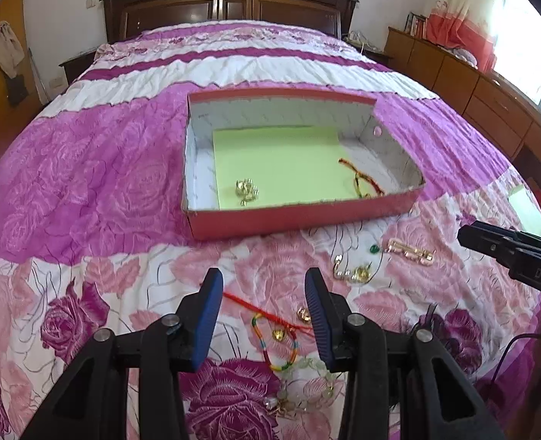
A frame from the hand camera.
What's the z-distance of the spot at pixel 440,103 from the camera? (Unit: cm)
65.9 cm.

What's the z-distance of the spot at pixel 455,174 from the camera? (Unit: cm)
37.8 cm.

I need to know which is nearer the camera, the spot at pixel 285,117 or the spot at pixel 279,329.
The spot at pixel 279,329.

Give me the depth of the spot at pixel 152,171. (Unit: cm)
26.4 cm.

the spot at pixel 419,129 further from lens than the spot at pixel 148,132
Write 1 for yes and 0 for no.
1

